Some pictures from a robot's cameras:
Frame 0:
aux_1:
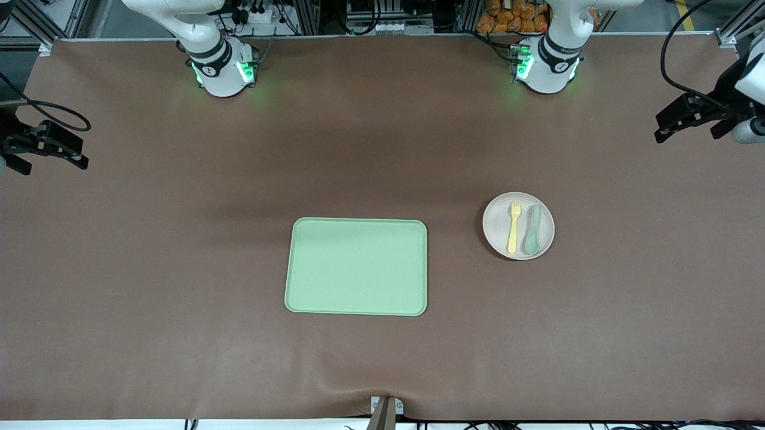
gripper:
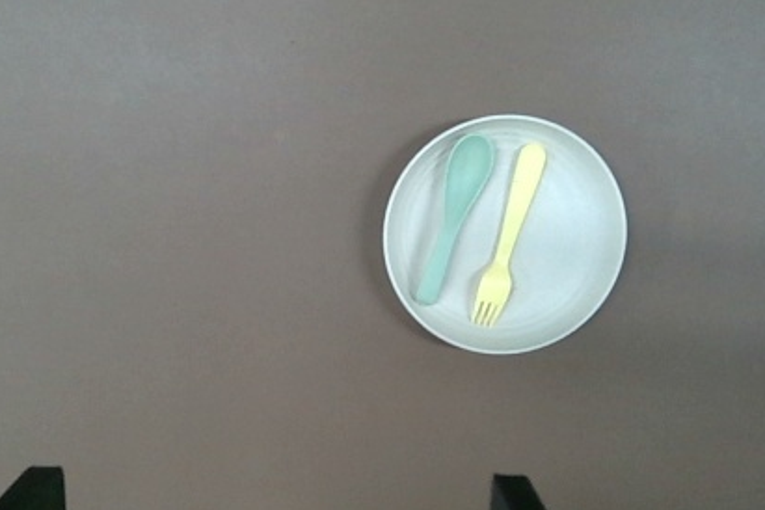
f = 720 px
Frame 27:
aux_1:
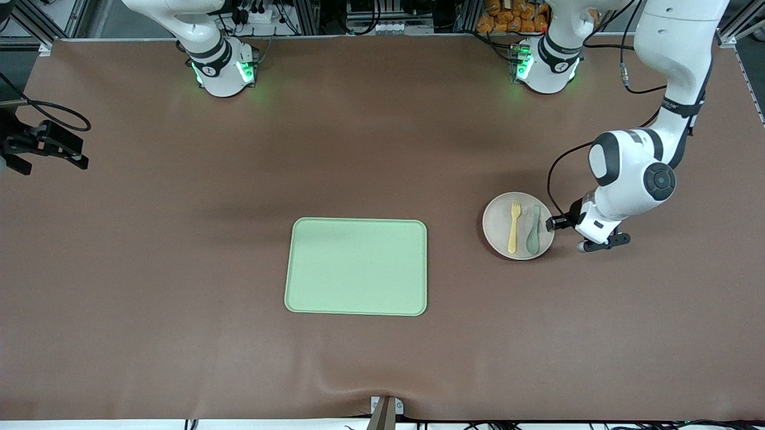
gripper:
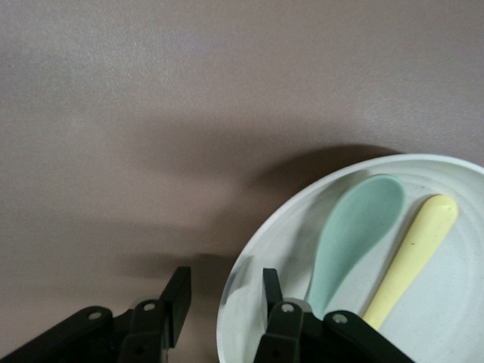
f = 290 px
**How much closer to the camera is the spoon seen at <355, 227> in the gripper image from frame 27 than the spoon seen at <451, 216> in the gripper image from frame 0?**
44.2 cm

